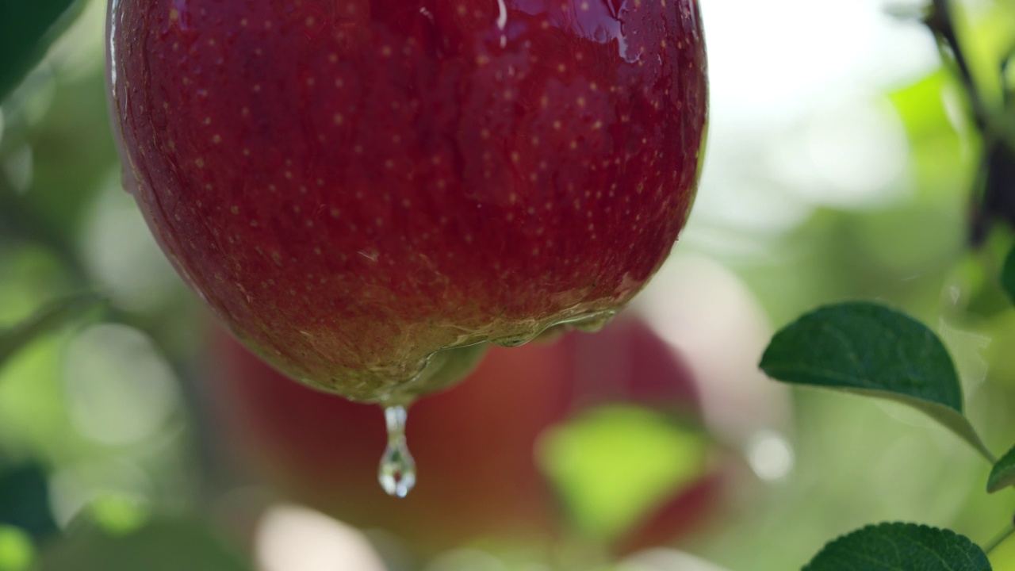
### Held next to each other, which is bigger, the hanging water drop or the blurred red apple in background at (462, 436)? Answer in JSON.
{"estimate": "blurred red apple in background"}

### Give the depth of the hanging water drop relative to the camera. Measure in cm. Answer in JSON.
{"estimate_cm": 21.2}

